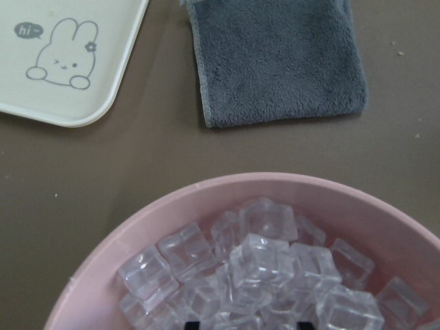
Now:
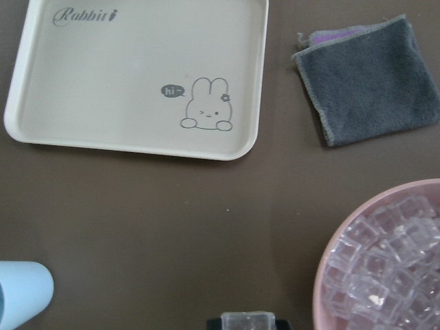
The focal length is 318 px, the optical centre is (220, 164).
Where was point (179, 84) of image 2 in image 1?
[38, 23]
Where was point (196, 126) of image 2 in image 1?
[44, 78]
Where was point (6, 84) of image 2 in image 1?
out of view
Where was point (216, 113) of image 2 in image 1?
[75, 64]
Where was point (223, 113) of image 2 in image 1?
[82, 66]
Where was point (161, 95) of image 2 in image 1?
[12, 34]
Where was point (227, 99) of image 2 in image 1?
[93, 49]
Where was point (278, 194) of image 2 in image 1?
[127, 183]
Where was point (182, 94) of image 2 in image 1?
[39, 36]
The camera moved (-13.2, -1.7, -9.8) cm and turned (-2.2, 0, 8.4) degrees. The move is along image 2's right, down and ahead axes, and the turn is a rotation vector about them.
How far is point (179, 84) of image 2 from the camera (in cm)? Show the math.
Match in image 1: (38, 23)
Lens distortion: small
With the camera's turn undone = (38, 23) rotated by (2.2, 0, -8.4) degrees = (15, 37)
Parallax in x = 15 - 179 = -164 px
Pixels from centre = 15 - 220 = -205 px
Depth = (focal length * move right - pixels from centre * move ahead) / parallax = (318 * (-13.2) - (-205) * (-9.8)) / (-164) = (-4197.6 - 2009) / (-164) = -6206.6 / (-164) = 37.8 cm
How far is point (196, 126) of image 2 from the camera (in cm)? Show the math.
Match in image 1: (44, 78)
Lens distortion: small
With the camera's turn undone = (44, 78) rotated by (2.2, 0, -8.4) degrees = (31, 92)
Parallax in x = 31 - 196 = -165 px
Pixels from centre = 31 - 220 = -189 px
Depth = (focal length * move right - pixels from centre * move ahead) / parallax = (318 * (-13.2) - (-189) * (-9.8)) / (-165) = (-4197.6 - 1852.2) / (-165) = -6049.8 / (-165) = 36.7 cm
